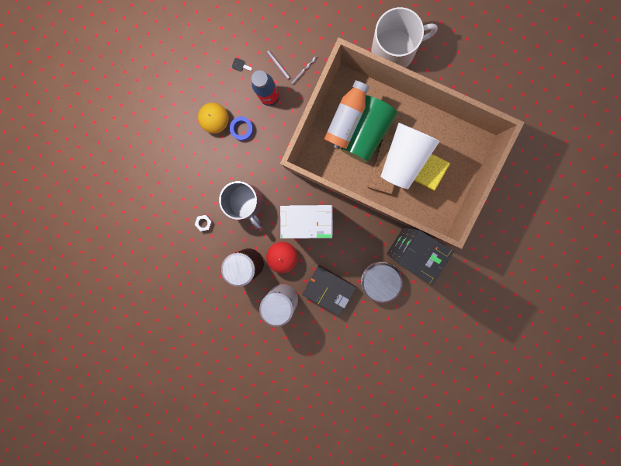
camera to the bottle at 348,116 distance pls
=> 89.1 cm.
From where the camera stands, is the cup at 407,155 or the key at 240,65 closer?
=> The cup.
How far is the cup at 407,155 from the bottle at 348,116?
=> 13.6 cm.
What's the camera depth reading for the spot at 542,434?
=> 101.0 cm.
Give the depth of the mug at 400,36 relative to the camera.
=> 98.7 cm.
